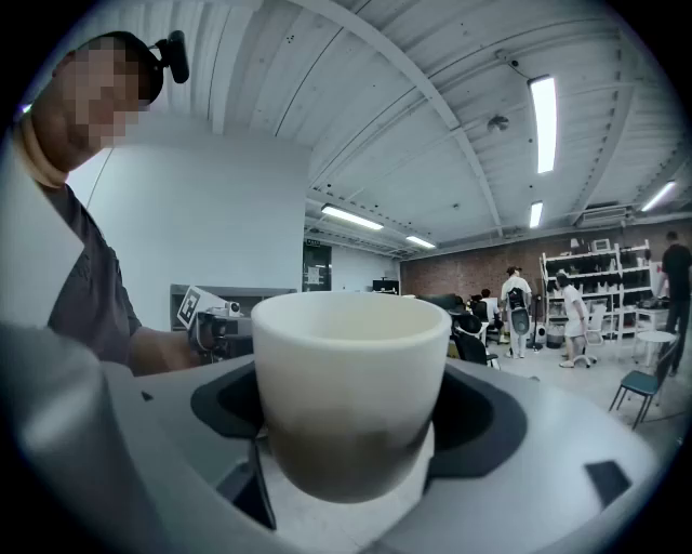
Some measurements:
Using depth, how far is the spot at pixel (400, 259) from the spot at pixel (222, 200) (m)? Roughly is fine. roughly 5.7 m
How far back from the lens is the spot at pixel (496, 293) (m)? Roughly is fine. roughly 3.7 m
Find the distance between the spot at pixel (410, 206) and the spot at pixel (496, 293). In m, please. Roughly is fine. roughly 3.6 m
